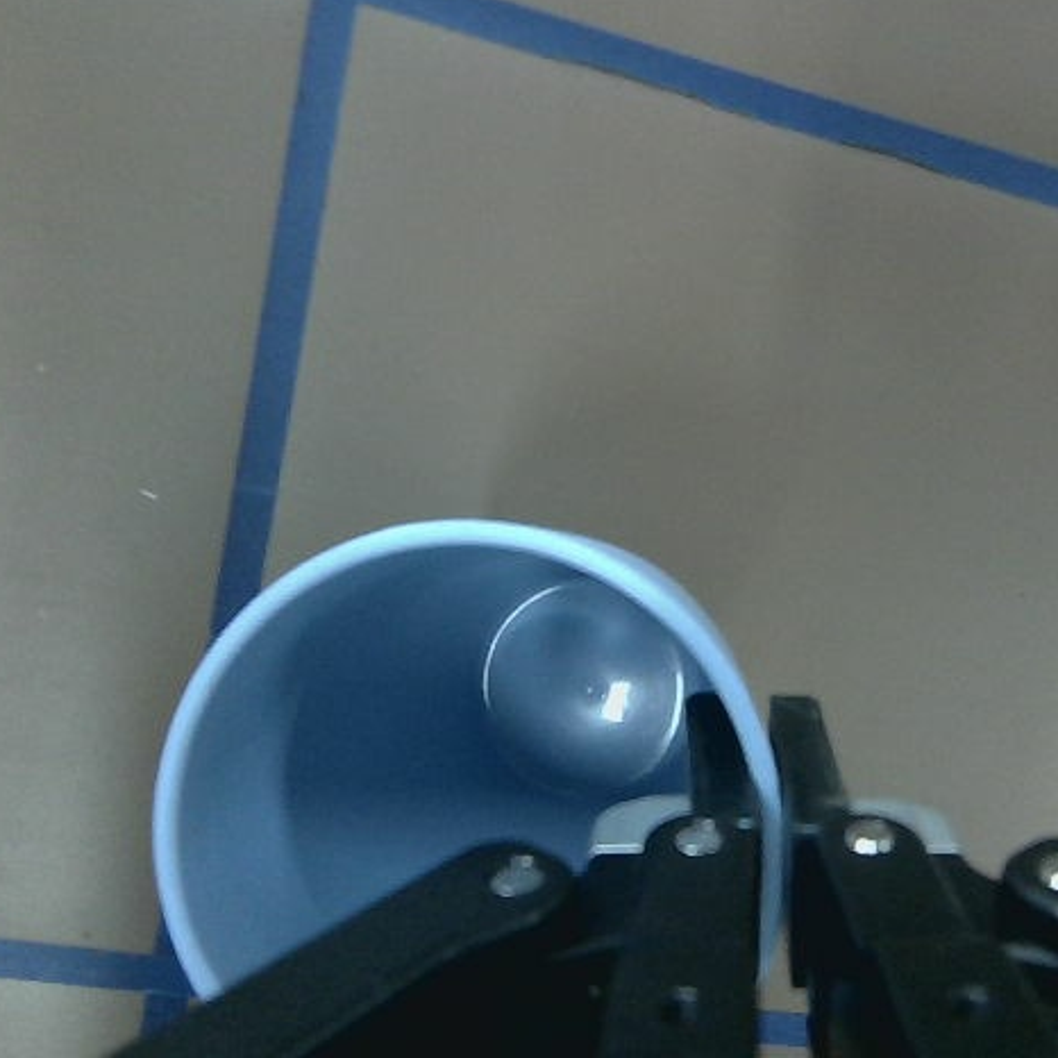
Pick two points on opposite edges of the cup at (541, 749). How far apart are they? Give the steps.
True size ≈ 8.5 cm
Endpoints: (160, 766), (766, 739)
Size in pixels = √((766 − 160)² + (766 − 739)²) = 607 px
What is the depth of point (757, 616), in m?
0.275
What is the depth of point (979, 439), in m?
0.280
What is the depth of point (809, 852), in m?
0.121
